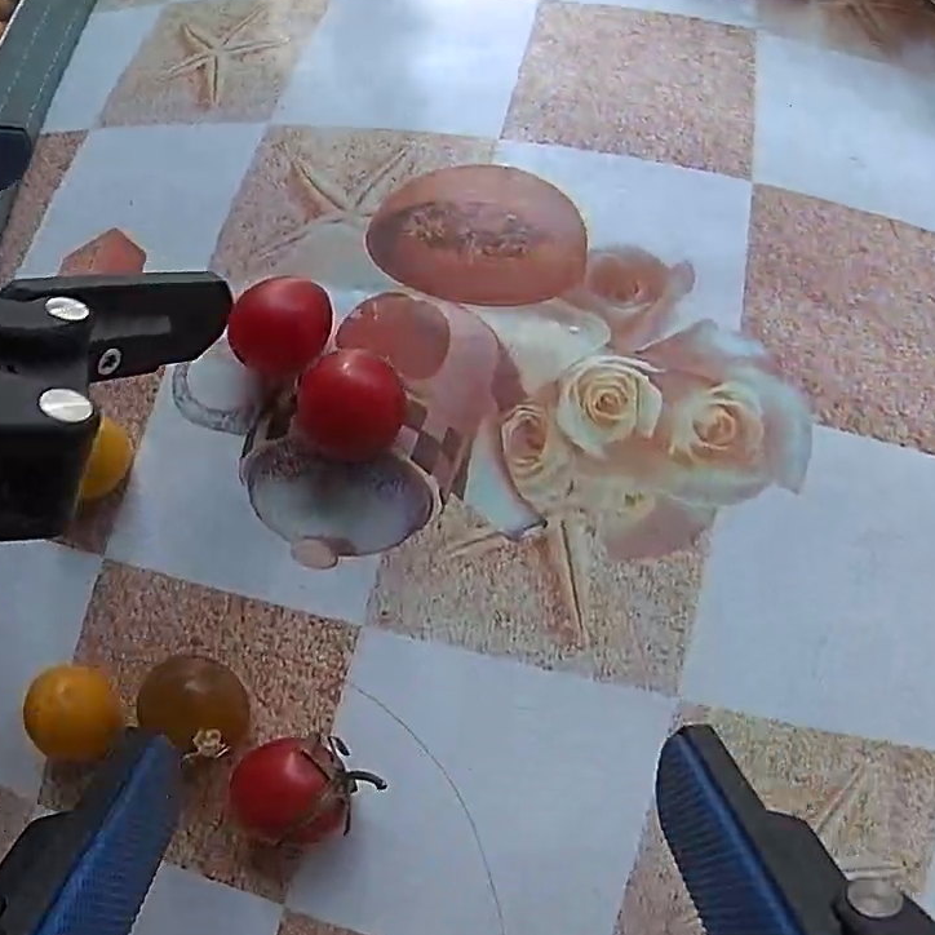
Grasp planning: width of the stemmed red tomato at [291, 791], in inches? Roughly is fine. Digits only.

1

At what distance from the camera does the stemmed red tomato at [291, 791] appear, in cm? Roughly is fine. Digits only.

14

